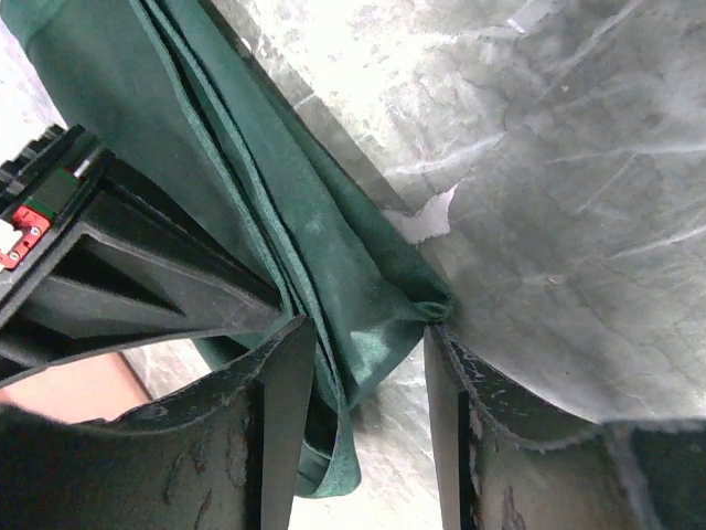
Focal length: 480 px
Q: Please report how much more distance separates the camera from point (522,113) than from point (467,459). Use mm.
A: Looks like 25 mm.
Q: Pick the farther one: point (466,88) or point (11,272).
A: Point (11,272) is more distant.
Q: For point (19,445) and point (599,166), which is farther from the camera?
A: I think point (599,166).
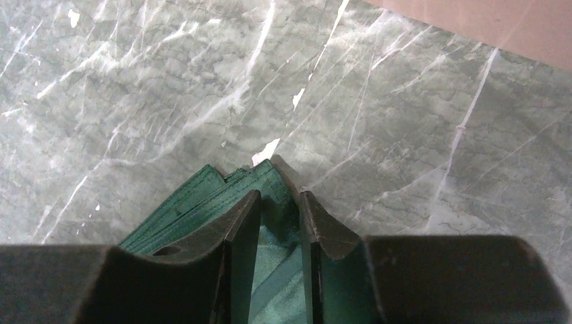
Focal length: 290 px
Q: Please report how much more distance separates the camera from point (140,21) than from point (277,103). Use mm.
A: Looks like 29 mm.
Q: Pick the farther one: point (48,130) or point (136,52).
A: Point (48,130) is more distant.
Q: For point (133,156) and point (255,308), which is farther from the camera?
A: I think point (133,156).
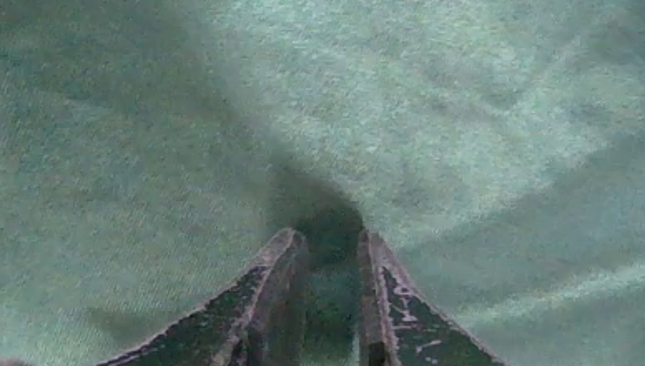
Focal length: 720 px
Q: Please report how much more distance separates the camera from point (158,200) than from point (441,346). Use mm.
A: Looks like 64 mm.
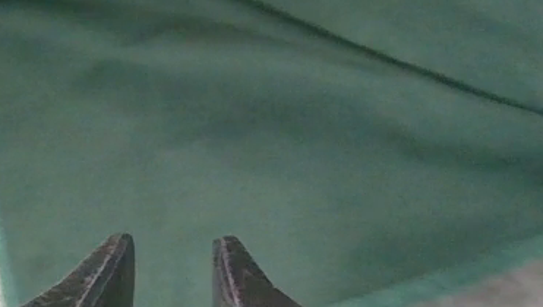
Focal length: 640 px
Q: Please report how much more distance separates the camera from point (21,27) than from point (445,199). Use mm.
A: Looks like 35 mm.
